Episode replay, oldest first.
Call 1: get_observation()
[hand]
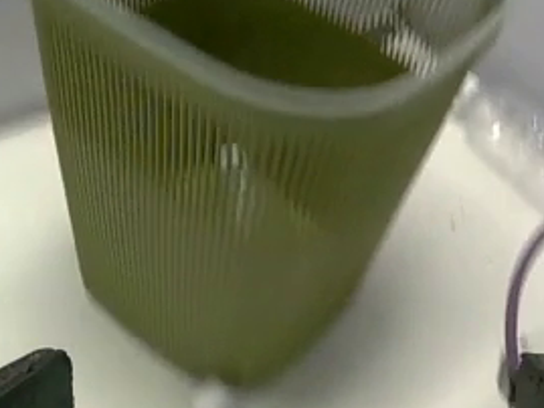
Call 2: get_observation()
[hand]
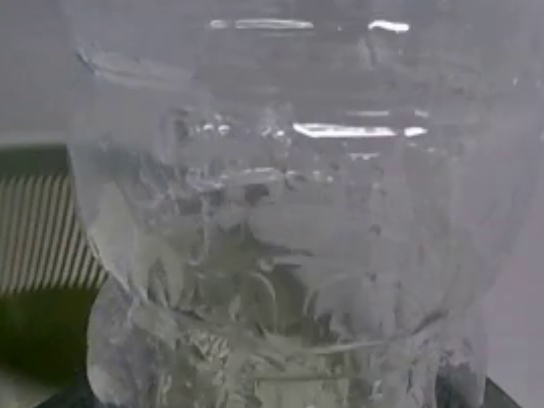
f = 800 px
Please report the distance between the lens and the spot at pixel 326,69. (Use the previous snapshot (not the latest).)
0.624 m
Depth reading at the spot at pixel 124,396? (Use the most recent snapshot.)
0.124 m
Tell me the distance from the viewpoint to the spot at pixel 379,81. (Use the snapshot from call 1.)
0.590 m
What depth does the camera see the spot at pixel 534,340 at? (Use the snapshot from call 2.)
0.682 m
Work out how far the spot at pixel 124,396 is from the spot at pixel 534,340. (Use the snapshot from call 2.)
0.620 m
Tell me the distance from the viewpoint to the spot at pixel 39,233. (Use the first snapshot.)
0.670 m
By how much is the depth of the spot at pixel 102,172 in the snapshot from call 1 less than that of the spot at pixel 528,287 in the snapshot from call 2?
0.212 m
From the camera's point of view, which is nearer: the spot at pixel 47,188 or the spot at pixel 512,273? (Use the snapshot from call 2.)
The spot at pixel 47,188
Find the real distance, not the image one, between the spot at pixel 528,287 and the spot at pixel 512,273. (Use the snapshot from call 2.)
0.021 m
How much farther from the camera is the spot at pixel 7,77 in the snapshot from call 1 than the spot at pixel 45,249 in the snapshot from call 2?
0.243 m
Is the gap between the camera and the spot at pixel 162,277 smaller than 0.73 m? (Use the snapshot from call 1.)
Yes
